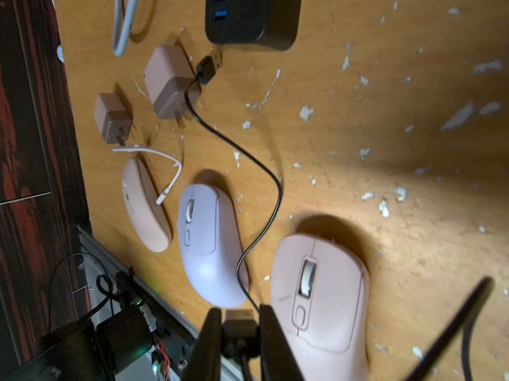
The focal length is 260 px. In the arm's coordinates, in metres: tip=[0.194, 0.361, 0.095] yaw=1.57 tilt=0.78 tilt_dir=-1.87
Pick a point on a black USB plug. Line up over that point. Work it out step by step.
Black USB plug: at (237, 328)
Spot straight below the gripper: (331, 246)
Gap right in the picture ≈ 0.001 m
Gap up in the picture ≈ 0.004 m
Picture right, in the arm's axes = (cos(yaw), sin(yaw)) = (cos(1.57), sin(1.57)) = (0.001, 1.000)
Picture up, in the arm's axes = (-sin(yaw), cos(yaw)) = (-1.000, 0.001)
Move = gap right × picture right + gap up × picture up = 0.001 × (0.001, 1.000) + 0.004 × (-1.000, 0.001) = (-0.004, 0.001) m
Goal = tip + move = (0.194, 0.361) + (-0.004, 0.001) = (0.190, 0.362) m
Distance to move = √((-0.004)² + 0.001²) = 0.004 m
Lined up before the move (within 0.02 m)? 0.004 < 0.02, so yes
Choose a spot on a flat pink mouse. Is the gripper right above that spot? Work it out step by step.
Flat pink mouse: at (145, 209)
Spot straight below the gripper: (331, 246)
Gap right in the picture ≈ -0.209 m
Gap up in the picture ≈ -0.036 m (measured in the arm's xy plane; from this camera angle, the point appears above the landing spot)
Picture right, in the arm's axes = (cos(yaw), sin(yaw)) = (cos(1.57), sin(1.57)) = (0.001, 1.000)
Picture up, in the arm's axes = (-sin(yaw), cos(yaw)) = (-1.000, 0.001)
Move = gap right × picture right + gap up × picture up = -0.209 × (0.001, 1.000) + (-0.036) × (-1.000, 0.001) = (0.036, -0.209) m
Goal = tip + move = (0.194, 0.361) + (0.036, -0.209) = (0.230, 0.152) m
Distance to move = √(0.036² + (-0.209)²) = 0.212 m
Lined up (within 0.02 m)? 0.212 ≥ 0.02, so no
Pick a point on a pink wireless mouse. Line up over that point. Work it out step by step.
Pink wireless mouse: at (320, 316)
Spot straight below the gripper: (331, 246)
Gap right in the picture ≈ 0.002 m
Gap up in the picture ≈ -0.034 m
Picture right, in the arm's axes = (cos(yaw), sin(yaw)) = (cos(1.57), sin(1.57)) = (0.001, 1.000)
Picture up, in the arm's axes = (-sin(yaw), cos(yaw)) = (-1.000, 0.001)
Move = gap right × picture right + gap up × picture up = 0.002 × (0.001, 1.000) + (-0.034) × (-1.000, 0.001) = (0.034, 0.002) m
Goal = tip + move = (0.194, 0.361) + (0.034, 0.002) = (0.228, 0.363) m
Distance to move = √(0.034² + 0.002²) = 0.034 m
Lined up before the move (within 0.02 m)? 0.034 ≥ 0.02, so no
